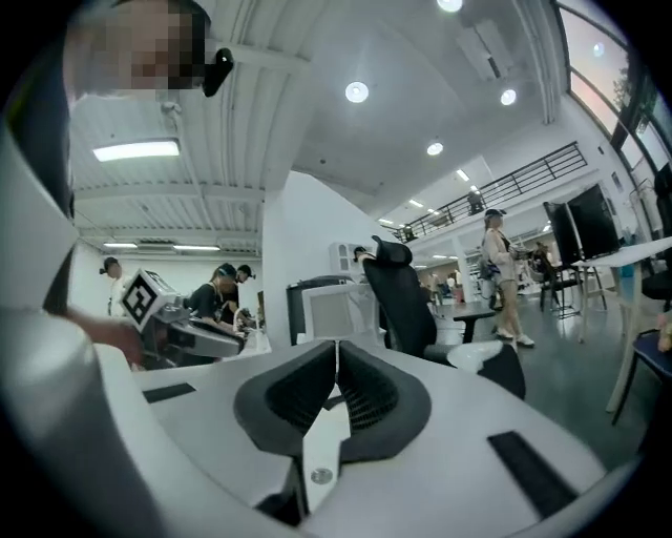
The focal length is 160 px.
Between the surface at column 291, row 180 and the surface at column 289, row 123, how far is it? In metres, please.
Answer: 2.2 m.
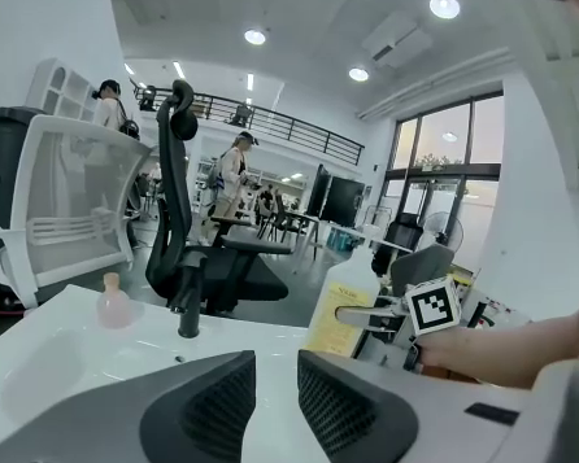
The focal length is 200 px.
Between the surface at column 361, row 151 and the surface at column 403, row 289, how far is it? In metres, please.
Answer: 6.3 m.
